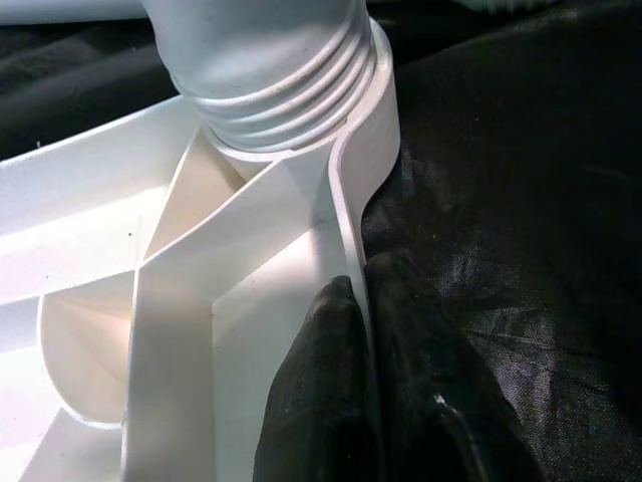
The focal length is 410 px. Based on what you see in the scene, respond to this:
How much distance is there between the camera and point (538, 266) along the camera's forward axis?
0.367 feet

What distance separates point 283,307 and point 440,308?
0.072 meters

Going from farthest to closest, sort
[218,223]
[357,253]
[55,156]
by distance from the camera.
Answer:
[55,156] → [218,223] → [357,253]

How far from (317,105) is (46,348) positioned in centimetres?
11.5

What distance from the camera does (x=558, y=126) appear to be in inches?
5.08

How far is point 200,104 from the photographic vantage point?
106mm

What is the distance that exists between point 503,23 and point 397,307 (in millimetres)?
127

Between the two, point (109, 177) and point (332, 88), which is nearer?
point (332, 88)

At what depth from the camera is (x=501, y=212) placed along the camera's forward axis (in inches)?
4.80

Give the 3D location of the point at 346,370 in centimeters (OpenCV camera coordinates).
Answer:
(0.3, 2.0, 6.4)

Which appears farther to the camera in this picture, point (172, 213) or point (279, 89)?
point (172, 213)

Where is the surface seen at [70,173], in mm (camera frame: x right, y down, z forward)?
(-115, -29, 180)

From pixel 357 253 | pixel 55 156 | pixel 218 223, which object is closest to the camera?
pixel 357 253

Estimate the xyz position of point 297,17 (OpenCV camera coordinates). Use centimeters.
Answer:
(-0.7, -4.8, 8.9)

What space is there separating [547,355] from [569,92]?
0.281 ft

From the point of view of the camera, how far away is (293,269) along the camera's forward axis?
0.140 meters

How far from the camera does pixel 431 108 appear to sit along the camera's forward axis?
0.142 metres

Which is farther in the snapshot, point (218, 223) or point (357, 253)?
point (218, 223)

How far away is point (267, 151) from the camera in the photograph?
118 millimetres

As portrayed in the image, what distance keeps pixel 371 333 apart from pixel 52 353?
11.1 cm

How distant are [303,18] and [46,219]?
176 mm

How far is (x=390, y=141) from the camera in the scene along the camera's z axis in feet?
0.422

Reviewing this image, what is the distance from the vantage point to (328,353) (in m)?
0.066
